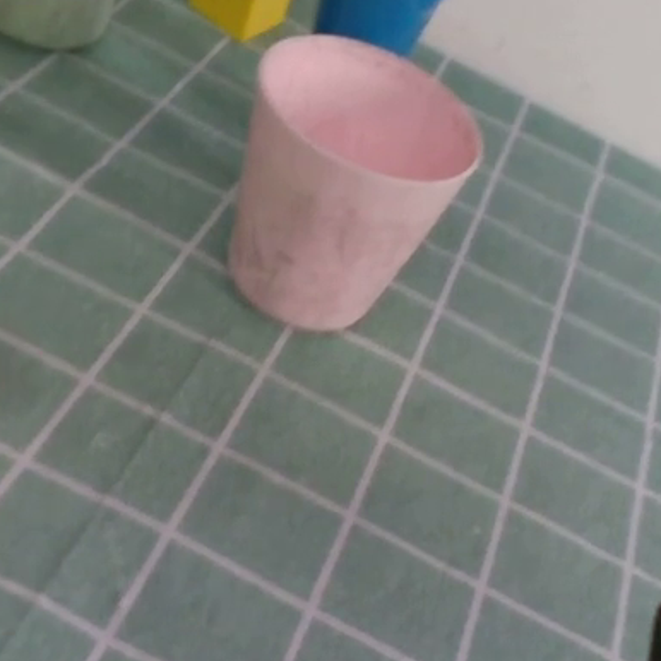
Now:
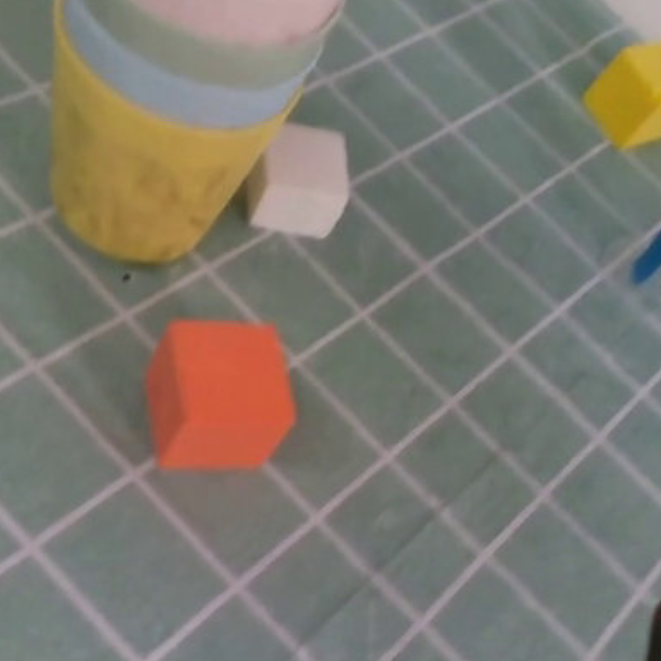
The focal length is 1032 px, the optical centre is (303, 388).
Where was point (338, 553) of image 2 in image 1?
[58, 488]
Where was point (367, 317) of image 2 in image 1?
[24, 249]
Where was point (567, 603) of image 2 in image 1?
[314, 465]
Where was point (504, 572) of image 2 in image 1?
[242, 457]
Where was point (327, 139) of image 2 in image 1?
out of view
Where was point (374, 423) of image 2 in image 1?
[61, 350]
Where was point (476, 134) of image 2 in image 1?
[90, 53]
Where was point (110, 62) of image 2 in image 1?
out of view
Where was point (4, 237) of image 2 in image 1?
out of view
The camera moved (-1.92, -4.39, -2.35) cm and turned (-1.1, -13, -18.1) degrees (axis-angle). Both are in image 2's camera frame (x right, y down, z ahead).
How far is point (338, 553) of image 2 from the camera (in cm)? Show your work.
Same point in image 1: (58, 488)
Lens distortion: small
Corrected for the turn = (58, 488) rotated by (1.1, 13, 18.1) degrees = (278, 423)
Parallax in y = 423 - 553 = -130 px
Pixels from centre = 423 - 388 = 35 px
Depth = (focal length * move down - pixels from centre * move ahead) / parallax = (1032 * (-4.39) - 35 * (-2.35)) / (-130) = (-4530.48 - (-82.25)) / (-130) = -4448.23 / (-130) = 34.2 cm
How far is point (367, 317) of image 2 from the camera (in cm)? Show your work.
Same point in image 1: (24, 249)
Lens distortion: small
Corrected for the turn = (24, 249) rotated by (1.1, 13, 18.1) degrees = (318, 192)
Parallax in y = 192 - 317 = -125 px
Pixels from centre = 192 - 388 = -196 px
Depth = (focal length * move down - pixels from centre * move ahead) / parallax = (1032 * (-4.39) - (-196) * (-2.35)) / (-125) = (-4530.48 - 460.6) / (-125) = -4991.08 / (-125) = 39.9 cm
